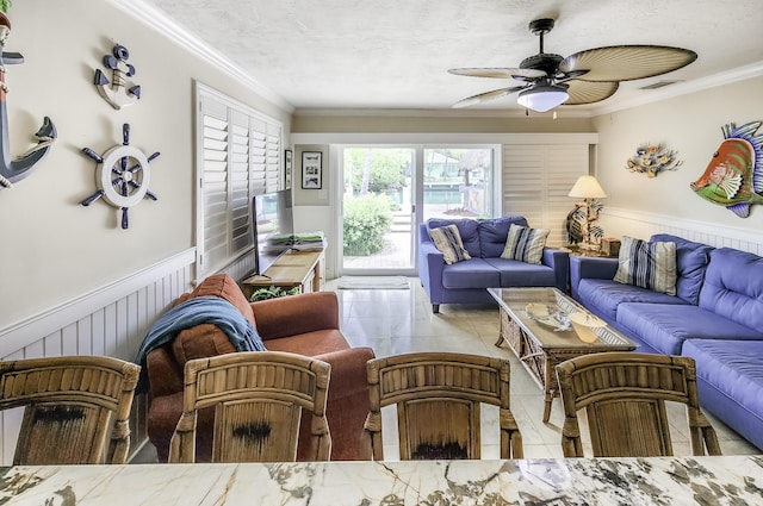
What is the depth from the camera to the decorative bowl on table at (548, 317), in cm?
322.5
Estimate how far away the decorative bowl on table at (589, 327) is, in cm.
302.5
